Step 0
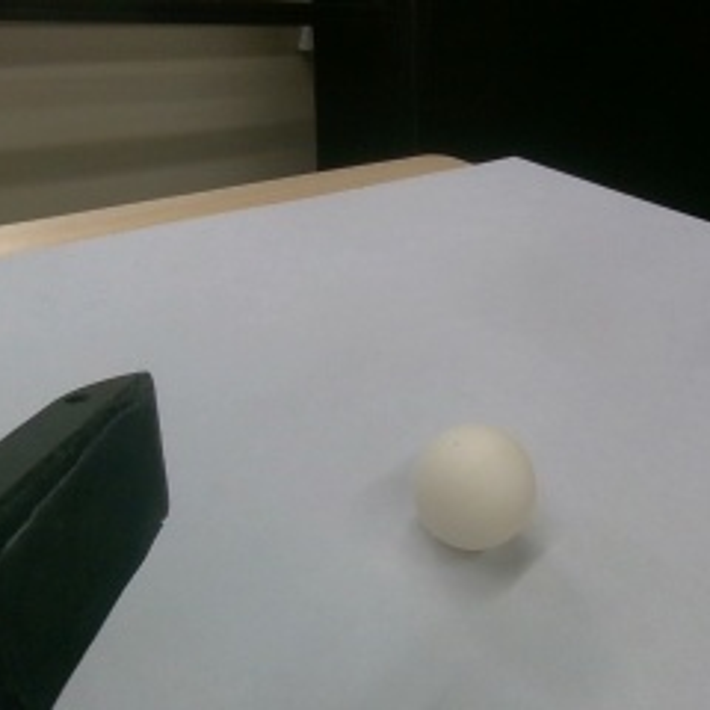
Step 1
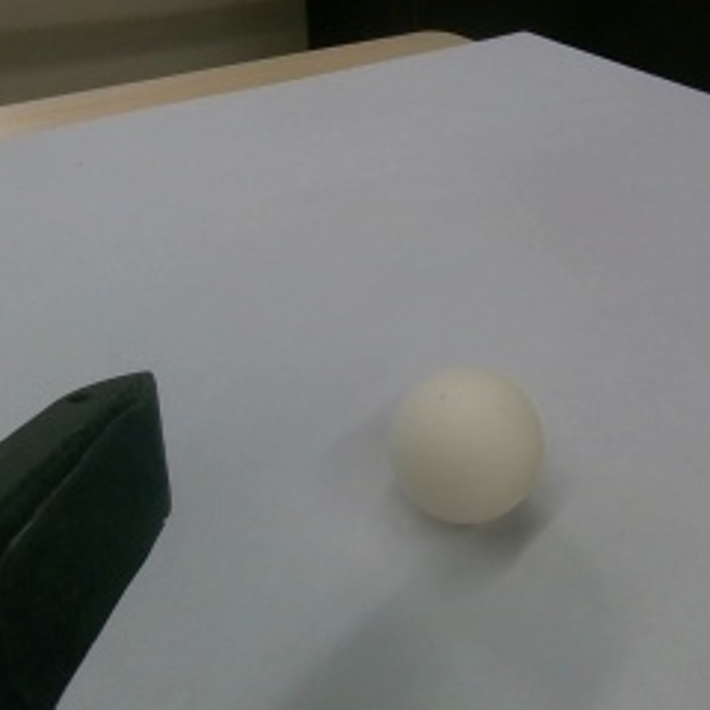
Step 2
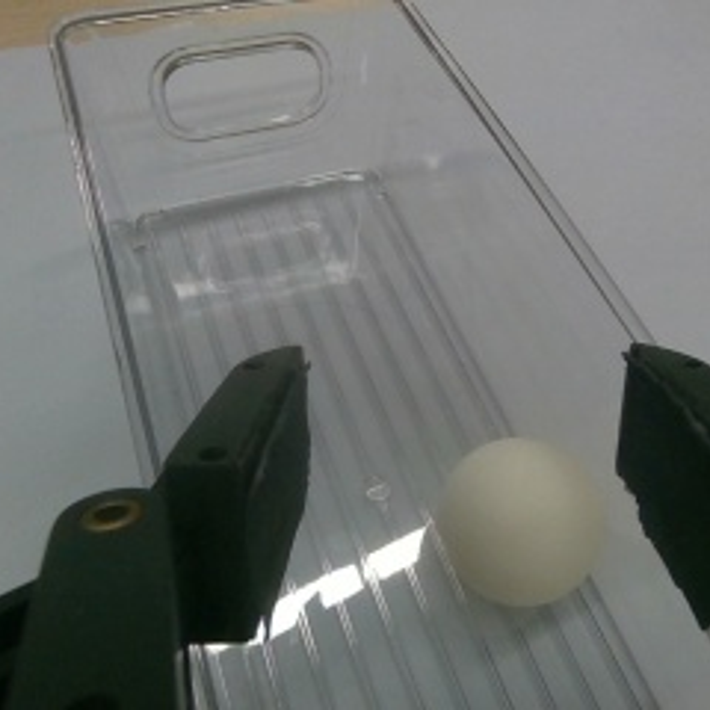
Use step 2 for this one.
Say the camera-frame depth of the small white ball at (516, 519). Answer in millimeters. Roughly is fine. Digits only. 144
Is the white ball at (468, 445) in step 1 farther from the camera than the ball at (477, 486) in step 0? No
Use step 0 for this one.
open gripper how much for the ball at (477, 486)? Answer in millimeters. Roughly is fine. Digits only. 38
